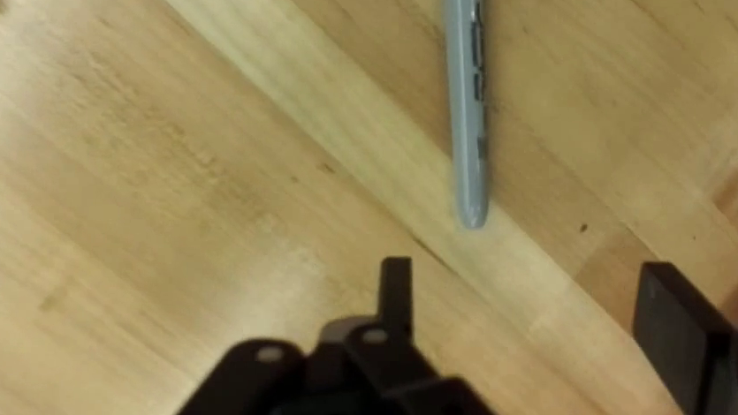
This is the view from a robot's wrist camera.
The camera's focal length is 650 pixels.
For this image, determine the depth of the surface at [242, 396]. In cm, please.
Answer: Roughly 10.4 cm from the viewpoint.
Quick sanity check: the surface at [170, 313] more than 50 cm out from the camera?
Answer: no
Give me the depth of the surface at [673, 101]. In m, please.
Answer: 0.214 m from the camera.
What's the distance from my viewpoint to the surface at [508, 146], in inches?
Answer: It's 8.6 in away.
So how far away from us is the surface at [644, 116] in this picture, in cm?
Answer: 21.5 cm from the camera.
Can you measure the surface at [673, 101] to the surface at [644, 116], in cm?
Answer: Somewhere around 1.1 cm.
